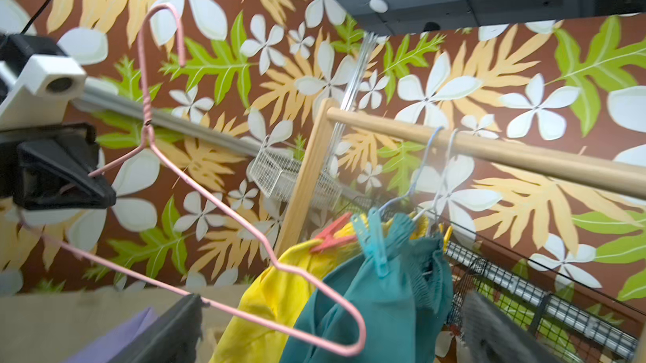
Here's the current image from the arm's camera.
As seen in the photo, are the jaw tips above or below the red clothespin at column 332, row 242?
below
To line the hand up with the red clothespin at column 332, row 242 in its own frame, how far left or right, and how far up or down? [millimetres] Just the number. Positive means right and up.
[-2, -107]
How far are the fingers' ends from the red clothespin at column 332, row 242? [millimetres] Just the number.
178
